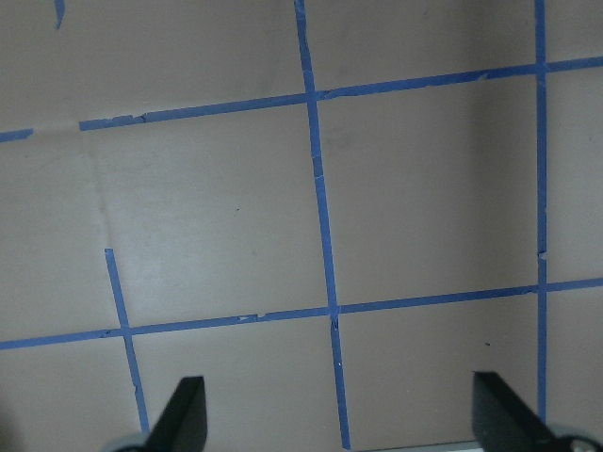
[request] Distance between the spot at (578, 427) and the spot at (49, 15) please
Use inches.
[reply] about 30.2 in
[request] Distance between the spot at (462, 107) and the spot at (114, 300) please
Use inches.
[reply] about 17.5 in
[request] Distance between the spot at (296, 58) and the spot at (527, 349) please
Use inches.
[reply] about 16.7 in
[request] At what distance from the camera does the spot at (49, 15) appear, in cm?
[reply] about 44.8 cm
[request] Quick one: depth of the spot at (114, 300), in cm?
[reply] about 51.3 cm
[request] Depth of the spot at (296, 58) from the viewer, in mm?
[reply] about 452 mm
